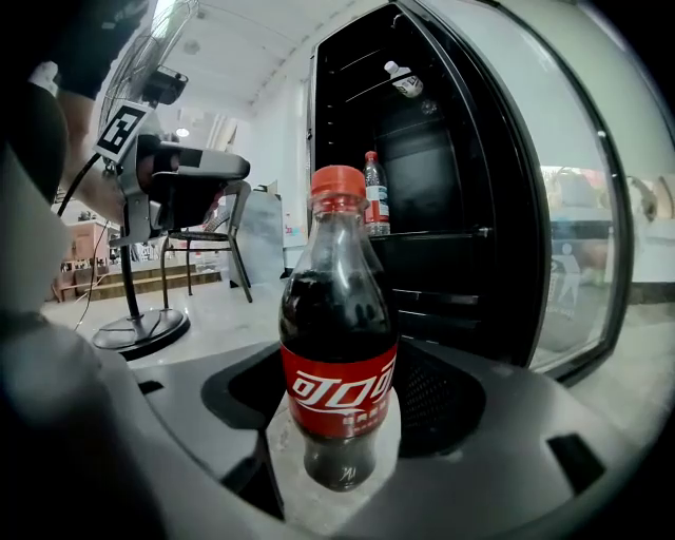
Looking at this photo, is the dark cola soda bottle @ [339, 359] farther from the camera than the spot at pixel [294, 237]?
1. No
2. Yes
1.
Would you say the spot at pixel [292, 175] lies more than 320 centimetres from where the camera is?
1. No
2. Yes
1.
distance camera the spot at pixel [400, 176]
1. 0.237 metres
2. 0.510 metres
2.
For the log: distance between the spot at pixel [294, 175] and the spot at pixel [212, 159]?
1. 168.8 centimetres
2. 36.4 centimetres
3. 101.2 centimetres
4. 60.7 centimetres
1.
